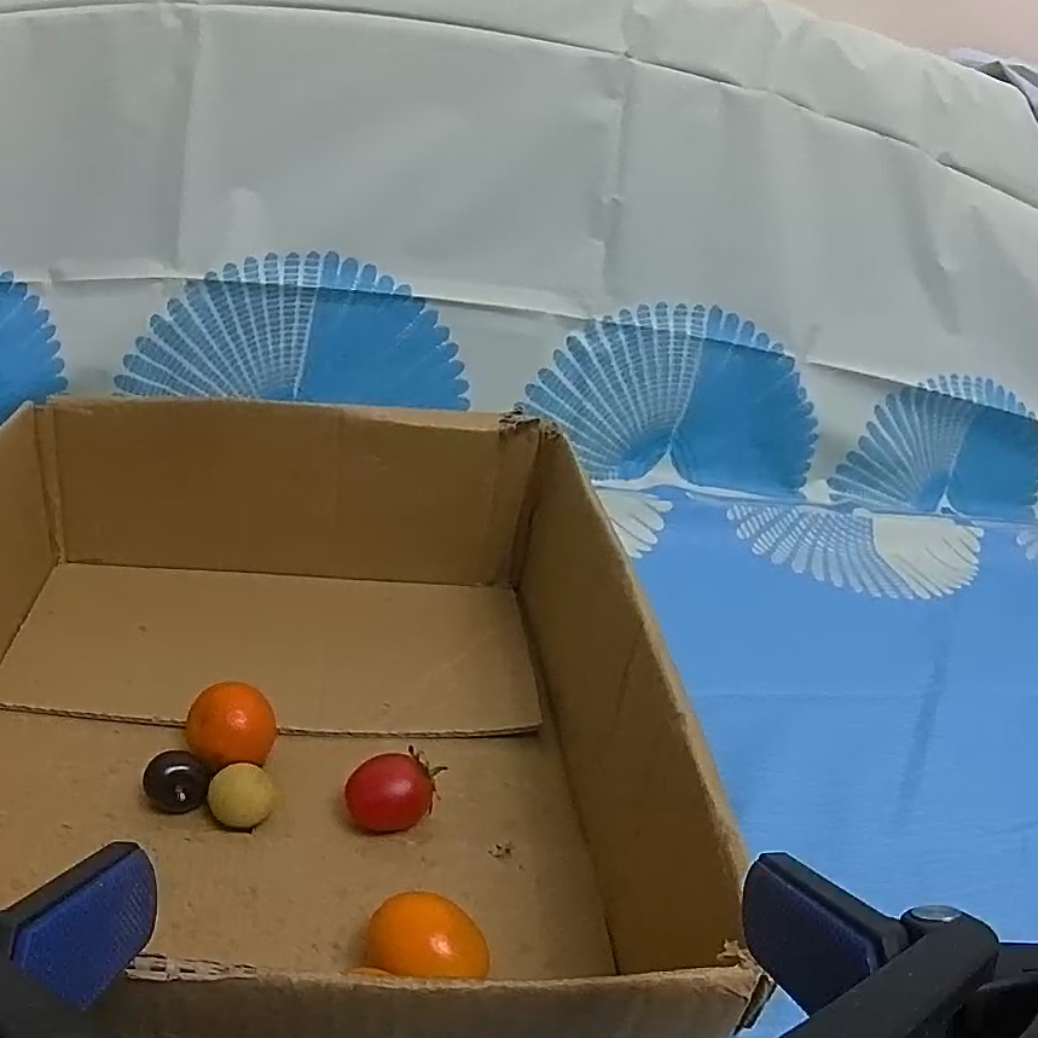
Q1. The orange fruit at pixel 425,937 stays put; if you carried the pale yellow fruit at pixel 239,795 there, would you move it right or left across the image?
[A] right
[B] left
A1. [A] right

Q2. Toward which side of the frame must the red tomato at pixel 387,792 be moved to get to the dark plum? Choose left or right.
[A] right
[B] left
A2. [B] left

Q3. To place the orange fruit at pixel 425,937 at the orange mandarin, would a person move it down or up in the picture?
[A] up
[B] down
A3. [A] up

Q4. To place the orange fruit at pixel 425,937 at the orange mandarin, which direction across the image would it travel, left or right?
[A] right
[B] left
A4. [B] left

